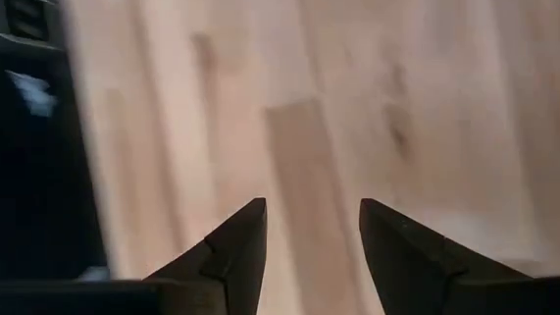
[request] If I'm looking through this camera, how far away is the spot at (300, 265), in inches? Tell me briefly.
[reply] The range from the camera to the spot at (300, 265) is 8.1 inches.
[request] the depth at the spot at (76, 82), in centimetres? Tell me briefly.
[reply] The estimated depth of the spot at (76, 82) from the camera is 29.8 centimetres.
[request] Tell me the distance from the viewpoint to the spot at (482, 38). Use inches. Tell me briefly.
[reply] The spot at (482, 38) lies at roughly 5.9 inches from the camera.
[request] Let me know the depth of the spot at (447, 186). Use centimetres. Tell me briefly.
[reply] The spot at (447, 186) is at a depth of 16.1 centimetres.
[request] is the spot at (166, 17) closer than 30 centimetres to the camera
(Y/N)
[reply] Y
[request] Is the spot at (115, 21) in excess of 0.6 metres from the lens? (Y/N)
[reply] N
